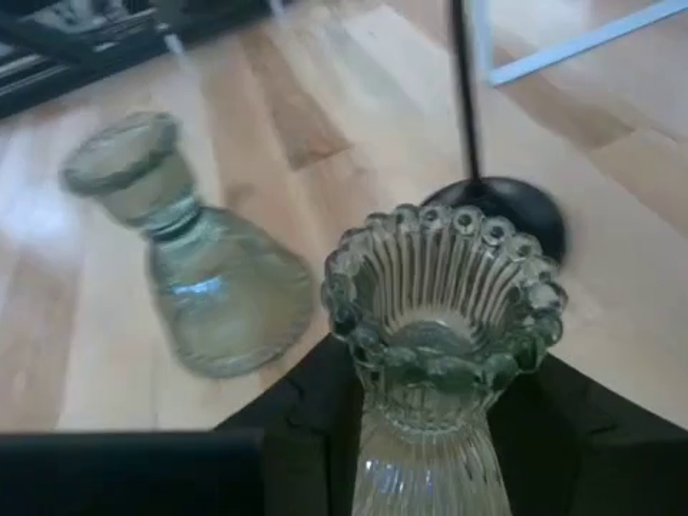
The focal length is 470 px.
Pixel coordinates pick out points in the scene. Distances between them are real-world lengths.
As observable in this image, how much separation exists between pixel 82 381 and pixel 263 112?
0.209 m

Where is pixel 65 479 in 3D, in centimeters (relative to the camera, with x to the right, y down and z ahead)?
(-2.1, 1.6, 3.6)

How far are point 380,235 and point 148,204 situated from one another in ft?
0.305

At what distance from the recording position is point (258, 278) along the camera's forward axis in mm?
190

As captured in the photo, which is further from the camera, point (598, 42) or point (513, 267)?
point (598, 42)

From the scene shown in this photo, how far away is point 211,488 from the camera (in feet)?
0.116

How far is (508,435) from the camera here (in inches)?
3.10

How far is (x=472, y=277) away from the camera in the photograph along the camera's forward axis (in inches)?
3.62

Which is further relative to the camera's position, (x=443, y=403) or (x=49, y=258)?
(x=49, y=258)

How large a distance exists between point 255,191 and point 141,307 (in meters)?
0.089

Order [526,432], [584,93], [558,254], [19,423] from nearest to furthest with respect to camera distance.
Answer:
[526,432] → [558,254] → [19,423] → [584,93]

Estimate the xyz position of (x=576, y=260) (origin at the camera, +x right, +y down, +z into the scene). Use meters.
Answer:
(0.093, 0.001, 0.179)

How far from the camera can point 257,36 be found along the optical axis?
1.431 feet

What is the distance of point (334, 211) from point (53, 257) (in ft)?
0.587

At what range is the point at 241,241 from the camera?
18.9cm

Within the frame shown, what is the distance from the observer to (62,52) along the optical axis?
459 millimetres

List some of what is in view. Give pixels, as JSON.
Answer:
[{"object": "ribbed grey-green glass bell-shaped holder", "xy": [436, 337]}]

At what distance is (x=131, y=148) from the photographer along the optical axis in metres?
0.151
